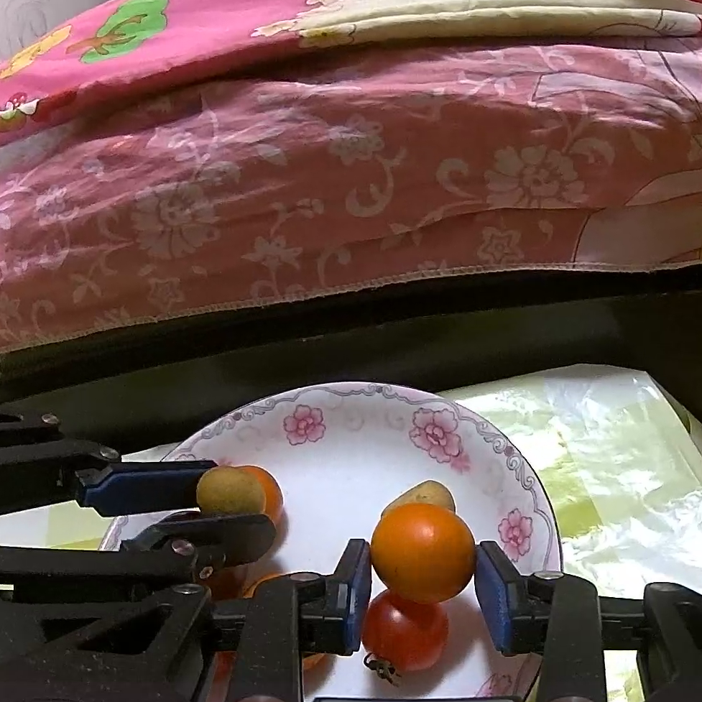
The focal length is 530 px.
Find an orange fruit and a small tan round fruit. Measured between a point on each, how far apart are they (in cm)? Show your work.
Orange fruit: at (419, 547), depth ≈ 13.5 cm
Small tan round fruit: at (228, 489), depth ≈ 17.6 cm
Gap across the image ≈ 6.7 cm
Depth gap = 17.6 - 13.5 = 4.1 cm
Distance = √(gap across the image² + depth gap²) = √(6.7² + 4.1²) = 7.9 cm
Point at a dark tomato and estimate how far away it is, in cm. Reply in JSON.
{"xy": [403, 632], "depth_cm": 15.4}
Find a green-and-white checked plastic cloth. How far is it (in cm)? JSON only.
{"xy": [647, 496], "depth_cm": 20.2}
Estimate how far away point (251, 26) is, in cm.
21.4
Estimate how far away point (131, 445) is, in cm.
27.6
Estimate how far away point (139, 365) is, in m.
0.247
